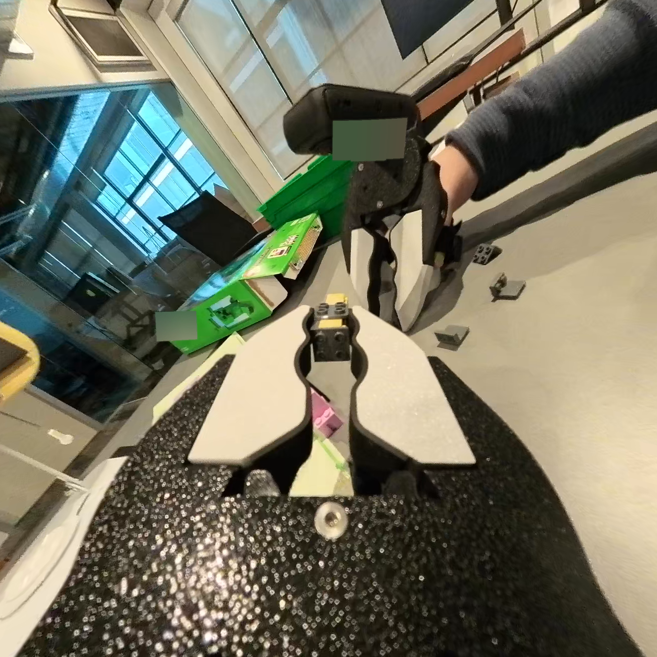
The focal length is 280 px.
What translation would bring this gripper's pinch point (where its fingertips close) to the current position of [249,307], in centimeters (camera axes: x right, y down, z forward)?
(-12.7, -2.5, 30.0)

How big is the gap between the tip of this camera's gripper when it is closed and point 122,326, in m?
4.309

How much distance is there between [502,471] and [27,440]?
3.984 m

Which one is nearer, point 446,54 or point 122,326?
point 446,54

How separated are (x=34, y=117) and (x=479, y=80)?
4674mm

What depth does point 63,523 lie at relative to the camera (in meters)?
0.324

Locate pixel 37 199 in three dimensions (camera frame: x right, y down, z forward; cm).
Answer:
(-392.5, -174.0, 371.3)

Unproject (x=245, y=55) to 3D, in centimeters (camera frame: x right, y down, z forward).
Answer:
(-100.5, -331.9, 335.2)

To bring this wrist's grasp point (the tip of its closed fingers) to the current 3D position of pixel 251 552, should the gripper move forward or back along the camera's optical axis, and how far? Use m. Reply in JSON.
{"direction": "back", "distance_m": 0.098}

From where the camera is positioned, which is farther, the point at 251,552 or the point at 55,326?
the point at 55,326

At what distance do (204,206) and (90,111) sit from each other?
11.602 ft

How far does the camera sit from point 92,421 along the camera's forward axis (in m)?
3.003

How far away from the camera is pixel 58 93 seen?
2429 mm

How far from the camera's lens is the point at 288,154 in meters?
3.971

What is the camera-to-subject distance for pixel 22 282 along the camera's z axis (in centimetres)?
304.7

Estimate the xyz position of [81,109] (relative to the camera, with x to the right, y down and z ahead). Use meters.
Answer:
(-2.920, -2.585, 3.256)

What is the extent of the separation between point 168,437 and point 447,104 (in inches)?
31.57

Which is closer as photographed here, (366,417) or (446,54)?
(366,417)

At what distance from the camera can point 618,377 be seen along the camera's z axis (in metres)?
0.126

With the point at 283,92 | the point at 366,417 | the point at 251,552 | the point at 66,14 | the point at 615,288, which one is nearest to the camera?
the point at 251,552

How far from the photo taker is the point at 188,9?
3.193 metres

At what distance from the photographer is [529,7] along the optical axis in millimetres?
714

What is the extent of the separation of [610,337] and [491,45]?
2.756ft

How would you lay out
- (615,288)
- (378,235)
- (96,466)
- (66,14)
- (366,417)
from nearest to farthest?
(366,417) < (615,288) < (378,235) < (96,466) < (66,14)

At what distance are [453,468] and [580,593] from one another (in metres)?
0.025

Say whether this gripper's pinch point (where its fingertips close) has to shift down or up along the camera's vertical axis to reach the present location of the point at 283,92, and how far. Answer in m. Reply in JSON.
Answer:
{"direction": "up", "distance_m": 2.989}

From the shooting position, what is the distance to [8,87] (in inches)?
82.95
